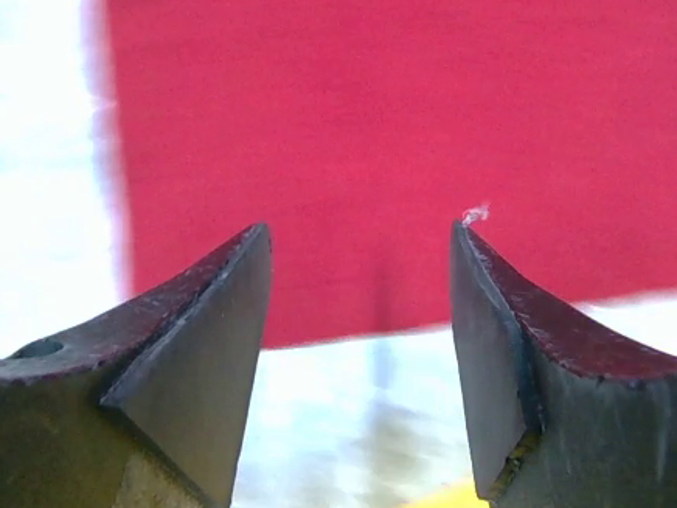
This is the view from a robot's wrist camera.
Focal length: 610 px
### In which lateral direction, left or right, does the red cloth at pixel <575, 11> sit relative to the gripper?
Right.

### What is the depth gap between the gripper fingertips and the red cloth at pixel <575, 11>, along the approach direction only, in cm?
~14 centimetres.

